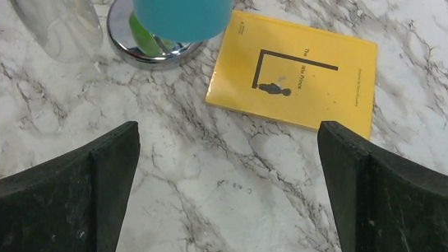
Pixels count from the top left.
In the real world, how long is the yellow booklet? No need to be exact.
~8 inches.
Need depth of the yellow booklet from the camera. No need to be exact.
~17 inches.
